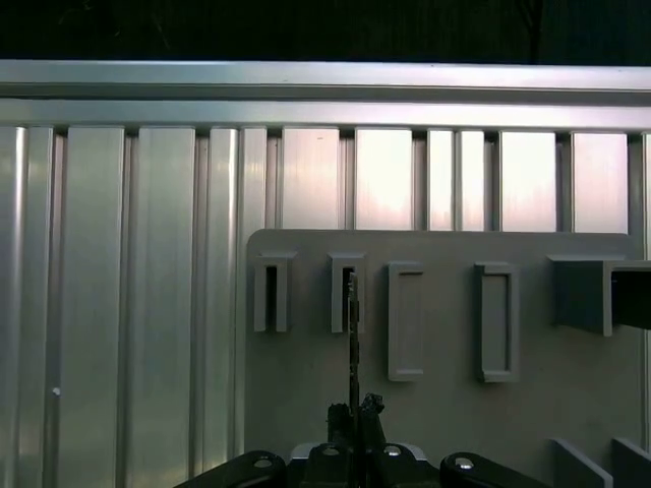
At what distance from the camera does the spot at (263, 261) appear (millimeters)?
192 mm
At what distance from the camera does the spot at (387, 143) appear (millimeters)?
217 mm
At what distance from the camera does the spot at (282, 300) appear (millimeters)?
190 mm
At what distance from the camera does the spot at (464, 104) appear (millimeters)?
217 mm
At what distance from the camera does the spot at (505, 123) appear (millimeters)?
217 mm
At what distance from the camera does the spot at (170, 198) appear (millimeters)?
218 mm
